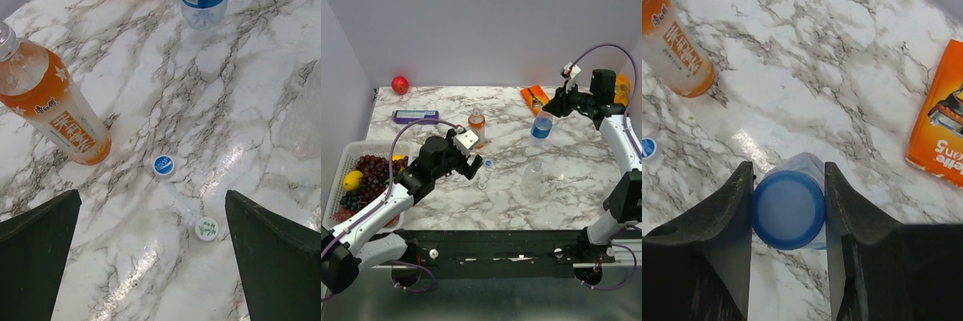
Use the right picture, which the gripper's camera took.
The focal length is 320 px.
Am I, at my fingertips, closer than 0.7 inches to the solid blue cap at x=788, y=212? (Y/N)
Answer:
N.
